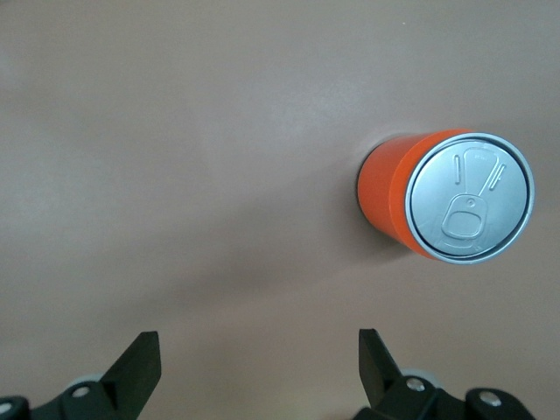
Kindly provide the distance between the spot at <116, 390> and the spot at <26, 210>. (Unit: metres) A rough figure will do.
0.64
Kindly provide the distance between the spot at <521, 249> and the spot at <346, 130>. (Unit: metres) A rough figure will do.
0.41
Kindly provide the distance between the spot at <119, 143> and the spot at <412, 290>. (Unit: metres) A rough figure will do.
0.60
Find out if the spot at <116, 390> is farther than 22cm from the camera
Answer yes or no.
No
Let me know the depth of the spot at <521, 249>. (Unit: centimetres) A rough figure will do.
64
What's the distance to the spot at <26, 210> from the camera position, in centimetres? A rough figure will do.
60
